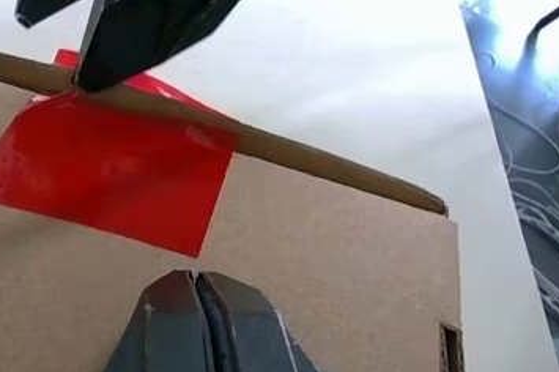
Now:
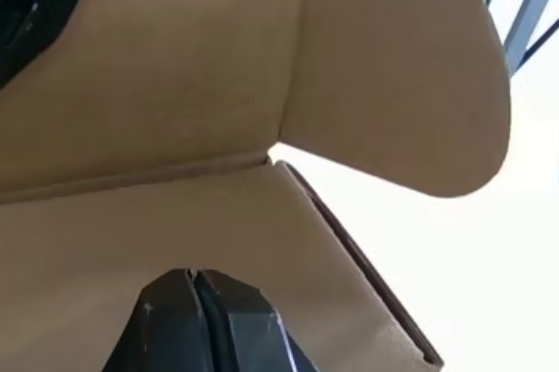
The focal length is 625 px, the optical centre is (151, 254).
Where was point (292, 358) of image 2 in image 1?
on the gripper
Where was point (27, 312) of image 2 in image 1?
out of view
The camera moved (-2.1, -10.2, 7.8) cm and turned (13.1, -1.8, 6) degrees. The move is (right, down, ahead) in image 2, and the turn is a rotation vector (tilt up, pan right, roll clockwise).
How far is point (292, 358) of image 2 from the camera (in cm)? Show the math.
Match in image 1: it moves with the camera, so can't triangulate
Depth by eye ≈ 7.0 cm
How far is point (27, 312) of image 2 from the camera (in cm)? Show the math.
Match in image 1: out of view, so can't triangulate
Depth by eye ≈ 13.0 cm
